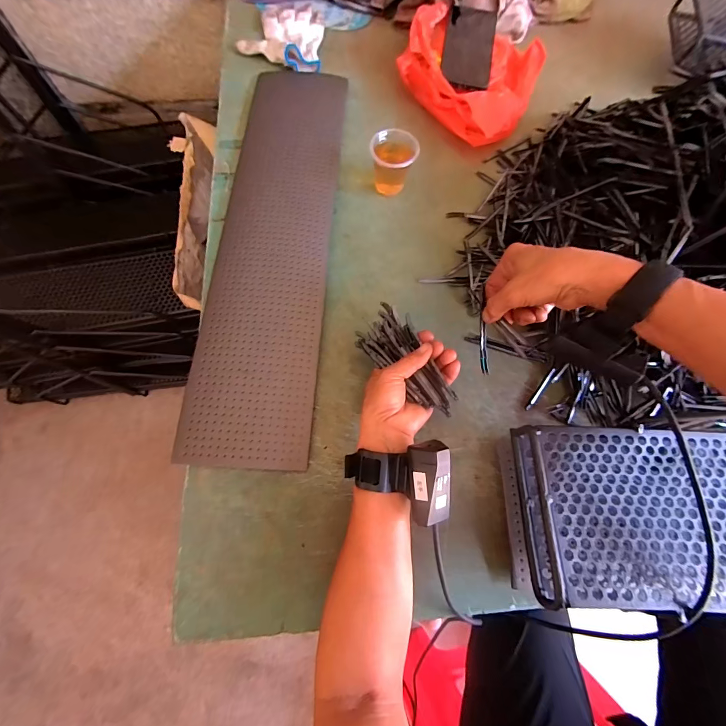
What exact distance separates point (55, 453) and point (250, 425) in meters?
0.881

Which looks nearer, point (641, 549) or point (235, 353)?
point (641, 549)

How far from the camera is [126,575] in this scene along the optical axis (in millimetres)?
820

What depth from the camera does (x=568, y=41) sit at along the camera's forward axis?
2.007 ft

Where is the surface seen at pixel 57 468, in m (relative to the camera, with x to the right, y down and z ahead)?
(-0.788, 0.271, 0.907)

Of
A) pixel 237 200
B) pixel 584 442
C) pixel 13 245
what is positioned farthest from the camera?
pixel 13 245

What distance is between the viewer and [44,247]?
877 mm

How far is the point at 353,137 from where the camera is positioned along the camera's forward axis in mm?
541

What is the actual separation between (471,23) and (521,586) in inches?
42.11

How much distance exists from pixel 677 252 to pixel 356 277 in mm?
342

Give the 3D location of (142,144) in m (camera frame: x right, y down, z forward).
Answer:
(-0.629, -0.623, 1.005)

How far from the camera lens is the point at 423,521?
30.5 centimetres

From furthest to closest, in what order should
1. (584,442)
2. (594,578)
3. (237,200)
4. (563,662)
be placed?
(237,200) → (563,662) → (584,442) → (594,578)

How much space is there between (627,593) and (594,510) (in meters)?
0.061

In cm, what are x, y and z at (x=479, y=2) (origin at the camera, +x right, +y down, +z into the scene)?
(19.1, -58.8, 57.5)

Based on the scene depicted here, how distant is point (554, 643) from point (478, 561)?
14.6 cm

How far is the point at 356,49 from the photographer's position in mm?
615

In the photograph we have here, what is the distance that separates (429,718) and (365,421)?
2.177 ft

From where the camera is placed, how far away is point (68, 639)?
769 mm

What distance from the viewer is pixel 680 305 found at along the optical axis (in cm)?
24.9

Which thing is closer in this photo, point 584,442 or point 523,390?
point 584,442

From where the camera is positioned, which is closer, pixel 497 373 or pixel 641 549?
pixel 641 549

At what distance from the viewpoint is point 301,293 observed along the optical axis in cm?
42.8
